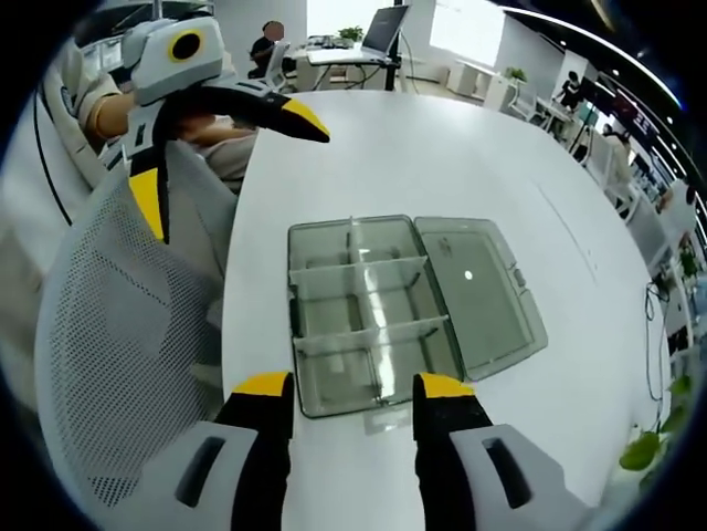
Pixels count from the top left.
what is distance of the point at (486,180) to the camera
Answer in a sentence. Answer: The distance from the camera to the point at (486,180) is 13.5 in.
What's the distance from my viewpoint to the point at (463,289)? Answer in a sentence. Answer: In this image, the depth of the point at (463,289) is roughly 7.9 in.
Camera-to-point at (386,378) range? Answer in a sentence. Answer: The distance from the camera to the point at (386,378) is 7.1 in.
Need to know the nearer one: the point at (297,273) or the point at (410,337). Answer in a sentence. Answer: Comparing how far the point at (297,273) and the point at (410,337) are from the camera, the nearer is the point at (297,273).
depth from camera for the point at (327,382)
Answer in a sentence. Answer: The point at (327,382) has a depth from the camera of 7.0 in.
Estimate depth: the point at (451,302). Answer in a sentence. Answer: The camera sees the point at (451,302) at a depth of 7.5 in.
